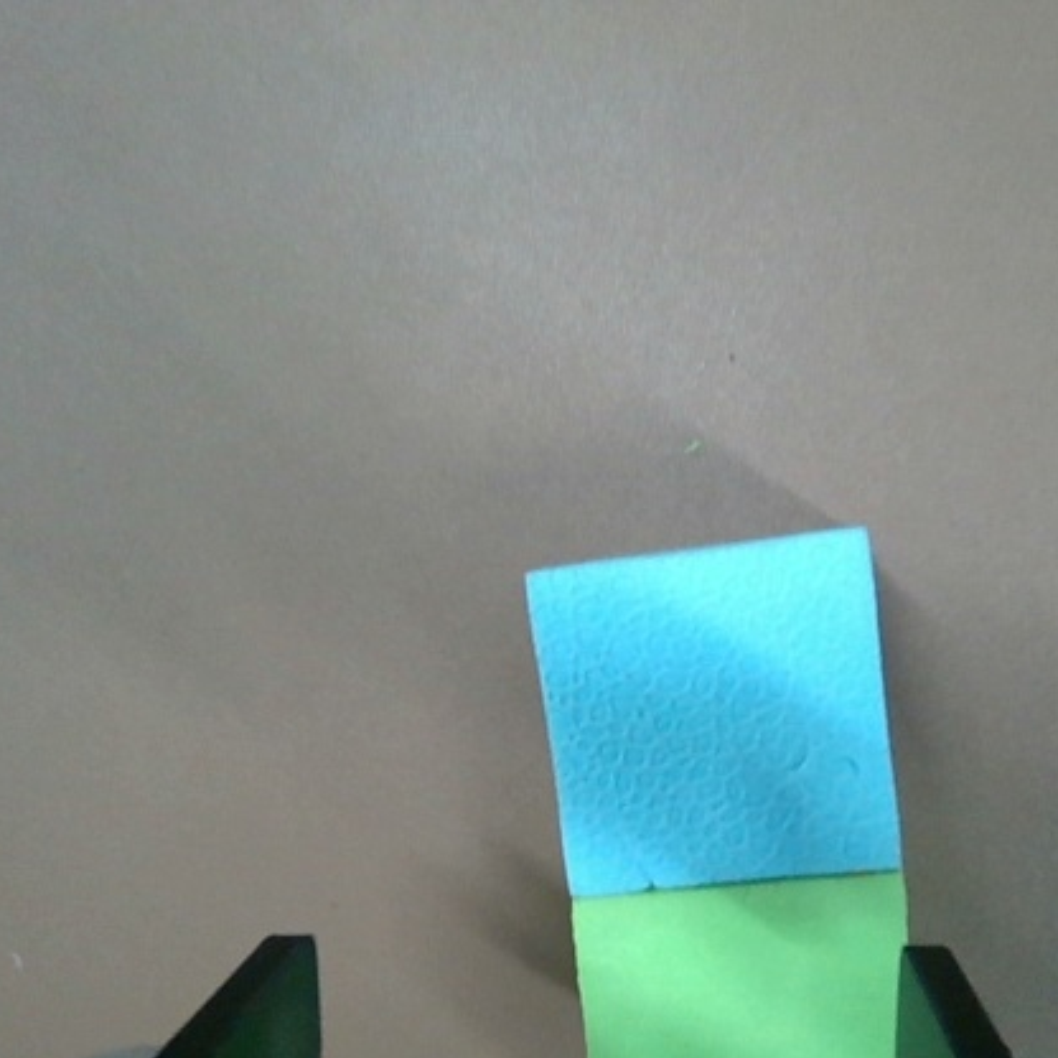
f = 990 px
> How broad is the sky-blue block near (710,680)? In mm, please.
~58 millimeters
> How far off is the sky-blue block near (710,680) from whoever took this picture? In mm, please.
~170 millimeters
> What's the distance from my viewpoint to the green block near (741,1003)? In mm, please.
~177 millimeters
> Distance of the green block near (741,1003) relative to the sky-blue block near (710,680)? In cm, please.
~5.9 centimeters
